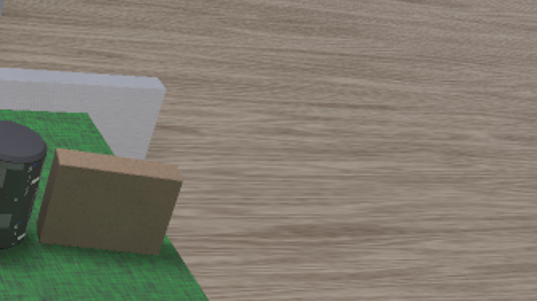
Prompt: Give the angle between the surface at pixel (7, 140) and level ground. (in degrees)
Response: 0°

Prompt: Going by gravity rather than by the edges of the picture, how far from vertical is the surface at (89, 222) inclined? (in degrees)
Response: 0°

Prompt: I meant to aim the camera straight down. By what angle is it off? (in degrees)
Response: 64°

